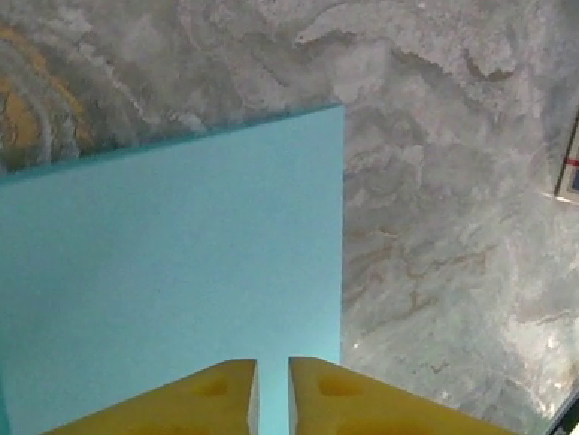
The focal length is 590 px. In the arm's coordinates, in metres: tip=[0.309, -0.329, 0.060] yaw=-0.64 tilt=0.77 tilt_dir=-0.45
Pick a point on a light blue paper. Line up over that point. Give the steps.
Light blue paper: pixel (130, 269)
Spot straight below the gripper: (137, 297)
Gap right in the picture ≈ -0.001 m
Gap up in the picture ≈ 0.007 m
Picture right, in the arm's axes = (cos(yaw), sin(yaw)) = (cos(-0.64), sin(-0.64)) = (0.802, -0.597)
Picture up, in the arm's axes = (-sin(yaw), cos(yaw)) = (0.597, 0.802)
Move = gap right * picture right + gap up * picture up = -0.001 * (0.802, -0.597) + 0.007 * (0.597, 0.802) = (0.003, 0.006) m
Target = tip + move = (0.309, -0.329) + (0.003, 0.006) = (0.312, -0.323) m
Distance to move = sqrt(0.003^2 + 0.006^2) = 0.007 m
Lined up before the move (within 0.02 m)? 0.007 < 0.02, so yes
